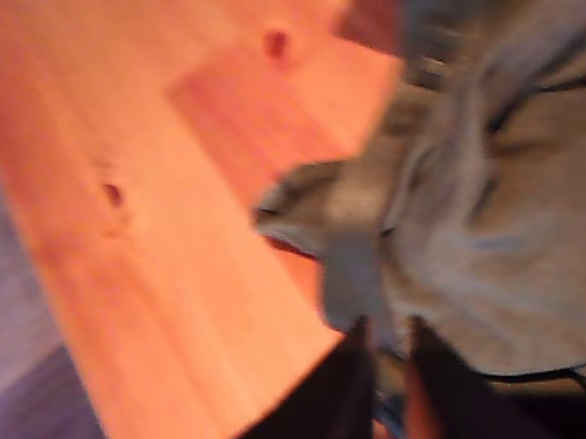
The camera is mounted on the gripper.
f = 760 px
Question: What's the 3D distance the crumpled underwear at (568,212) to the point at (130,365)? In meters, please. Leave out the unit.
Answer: 0.181

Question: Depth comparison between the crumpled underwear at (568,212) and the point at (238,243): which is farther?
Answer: point at (238,243)

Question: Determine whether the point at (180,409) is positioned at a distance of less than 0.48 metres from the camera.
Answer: yes

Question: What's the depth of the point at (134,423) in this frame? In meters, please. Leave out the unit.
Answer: 0.293

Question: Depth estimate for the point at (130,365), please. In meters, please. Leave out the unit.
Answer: 0.305

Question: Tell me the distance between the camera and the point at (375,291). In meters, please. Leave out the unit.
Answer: 0.236

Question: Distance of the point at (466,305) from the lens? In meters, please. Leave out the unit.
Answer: 0.219

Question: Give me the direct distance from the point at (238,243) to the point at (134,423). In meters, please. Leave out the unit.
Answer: 0.076

